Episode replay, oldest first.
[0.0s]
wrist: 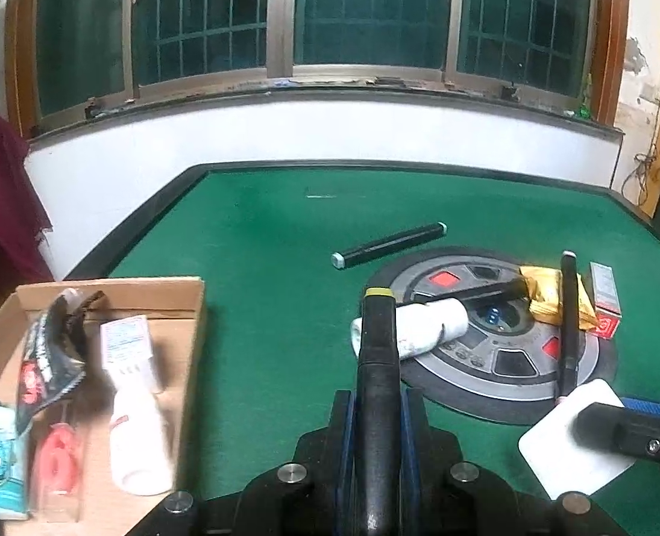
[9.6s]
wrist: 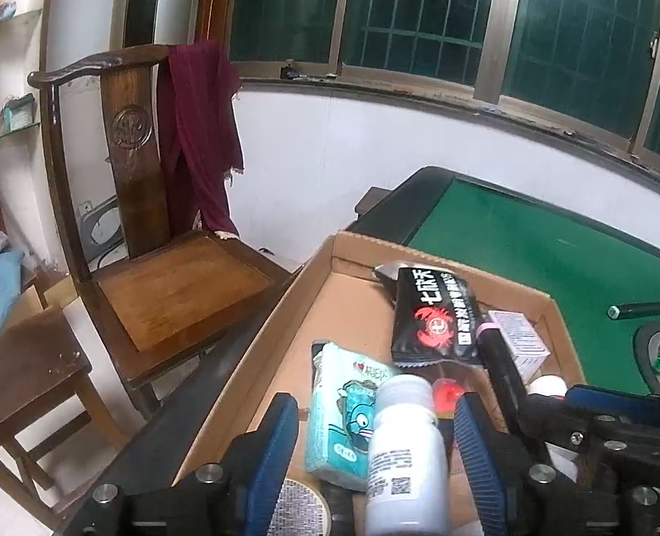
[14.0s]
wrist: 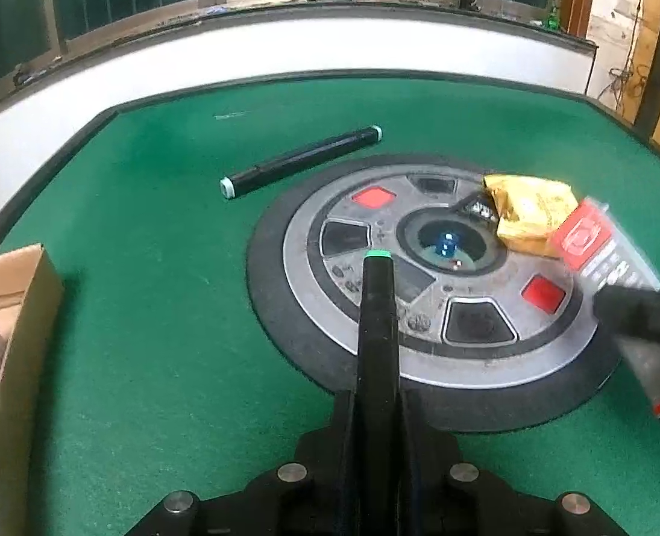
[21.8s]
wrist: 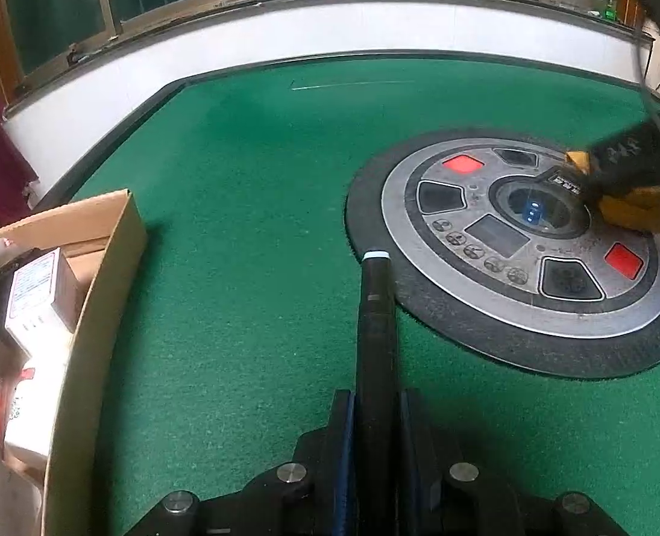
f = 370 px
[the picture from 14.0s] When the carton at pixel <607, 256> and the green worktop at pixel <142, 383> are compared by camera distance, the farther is the green worktop.
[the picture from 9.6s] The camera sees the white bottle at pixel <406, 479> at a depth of 111 mm.
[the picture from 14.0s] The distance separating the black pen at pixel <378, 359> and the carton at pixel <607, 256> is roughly 96 mm.
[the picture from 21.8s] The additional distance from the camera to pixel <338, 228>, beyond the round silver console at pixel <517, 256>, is 28 mm.
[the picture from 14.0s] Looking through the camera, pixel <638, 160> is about 334 mm away.
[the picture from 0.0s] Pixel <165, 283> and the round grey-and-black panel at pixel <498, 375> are 247 mm apart.
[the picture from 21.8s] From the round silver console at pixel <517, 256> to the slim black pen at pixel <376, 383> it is 108 mm.
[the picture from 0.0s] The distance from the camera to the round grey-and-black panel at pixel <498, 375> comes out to 222 mm.
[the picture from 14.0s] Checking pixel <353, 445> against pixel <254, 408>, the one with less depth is pixel <353, 445>.
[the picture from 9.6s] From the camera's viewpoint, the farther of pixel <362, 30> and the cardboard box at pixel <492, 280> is pixel <362, 30>.
